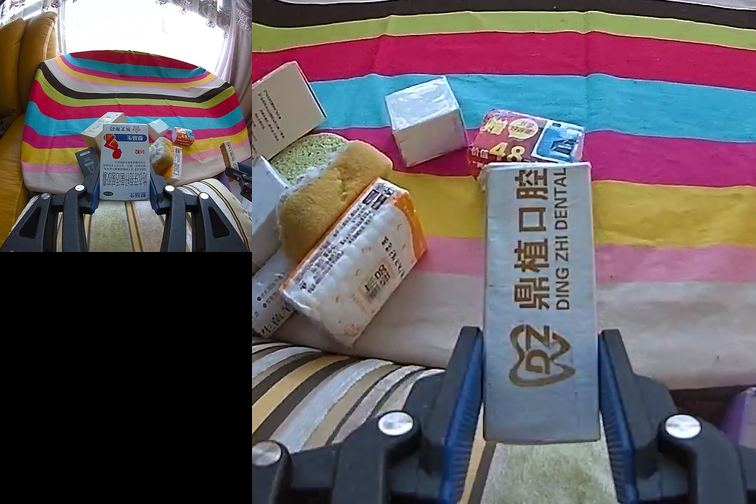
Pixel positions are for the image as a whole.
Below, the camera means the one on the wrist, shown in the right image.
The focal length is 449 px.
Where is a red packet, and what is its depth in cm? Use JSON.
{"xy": [529, 137], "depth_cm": 24.6}
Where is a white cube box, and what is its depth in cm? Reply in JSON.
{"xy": [424, 119], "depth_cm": 25.5}
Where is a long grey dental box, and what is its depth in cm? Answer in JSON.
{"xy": [539, 294], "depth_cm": 11.4}
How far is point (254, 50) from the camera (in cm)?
38.5
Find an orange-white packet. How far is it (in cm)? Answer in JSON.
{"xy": [357, 264], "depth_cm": 18.4}
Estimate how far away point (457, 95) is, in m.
0.32
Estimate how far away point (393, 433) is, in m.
0.07
